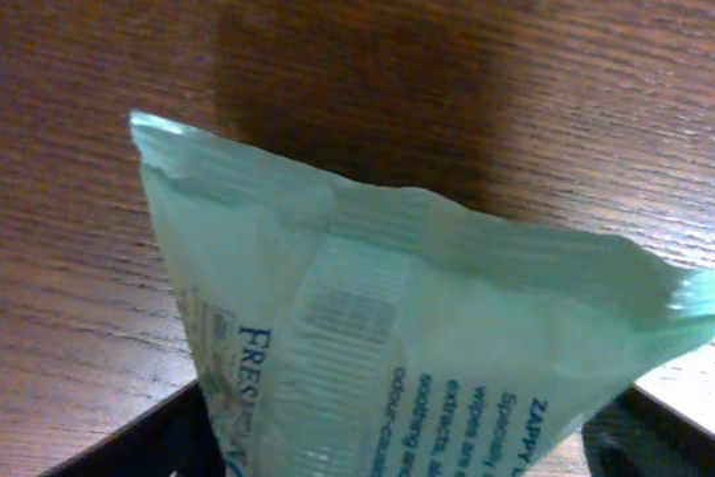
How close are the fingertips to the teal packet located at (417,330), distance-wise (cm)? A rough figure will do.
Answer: Around 4 centimeters.
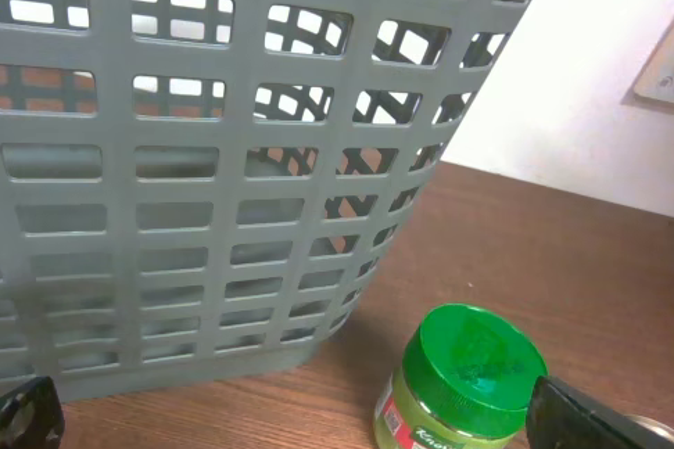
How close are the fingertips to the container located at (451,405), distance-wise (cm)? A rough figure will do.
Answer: Around 14 centimeters.
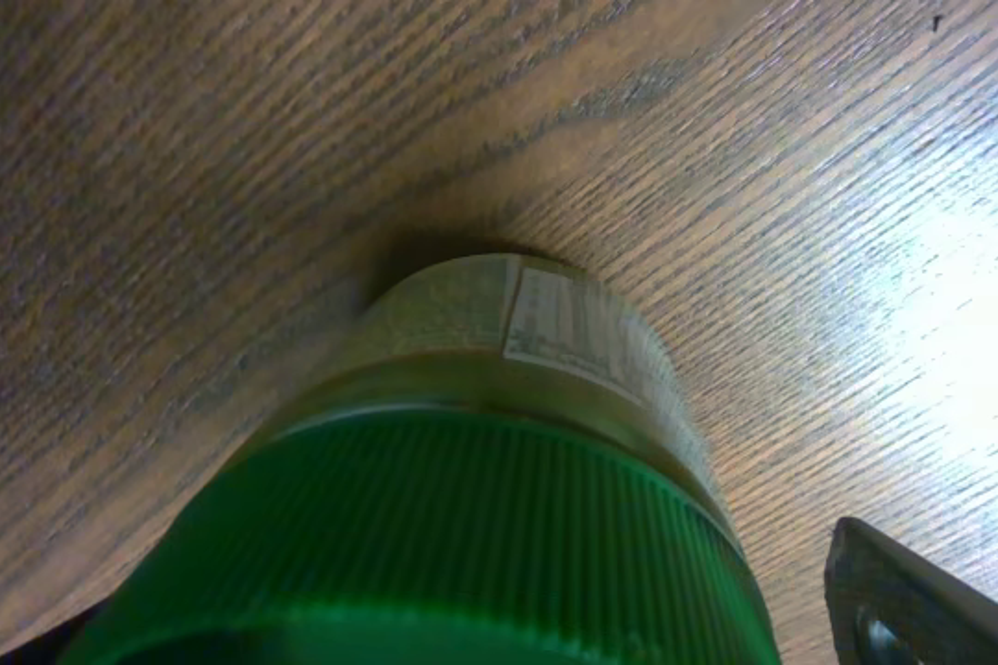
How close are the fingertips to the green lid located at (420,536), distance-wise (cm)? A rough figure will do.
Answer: Around 5 centimeters.
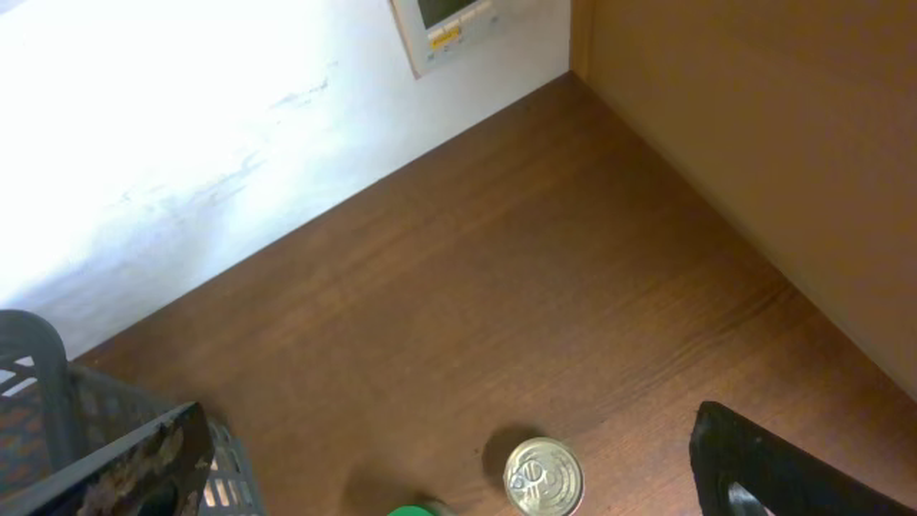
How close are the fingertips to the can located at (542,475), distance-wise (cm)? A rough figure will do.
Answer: Around 40 centimeters.
